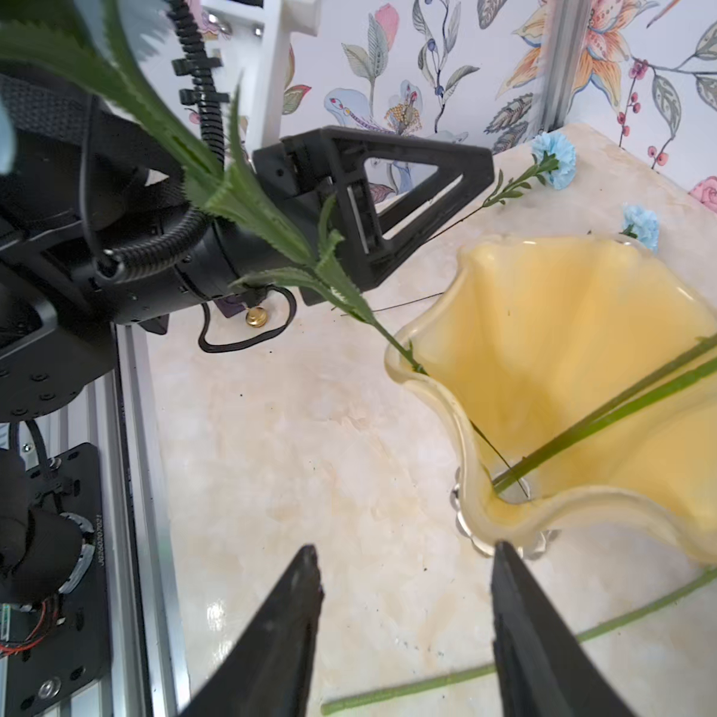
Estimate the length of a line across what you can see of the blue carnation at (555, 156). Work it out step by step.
Actual size ≈ 7.0 cm
Opposite edges: (543, 133), (570, 181)
Size in the image = √((570 − 543)² + (181 − 133)²) = 55 px
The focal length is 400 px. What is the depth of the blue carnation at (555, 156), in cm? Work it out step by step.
Depth = focal length × actual size / size in the image = 400 × 7.0 / 55 = 50.9 cm
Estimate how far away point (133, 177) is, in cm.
16.1
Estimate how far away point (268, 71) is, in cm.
17.1
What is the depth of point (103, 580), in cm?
34.0
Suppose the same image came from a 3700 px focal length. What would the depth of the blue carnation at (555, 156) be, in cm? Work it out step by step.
Depth = focal length × actual size / size in the image = 3700 × 7.0 / 55 = 470.9 cm
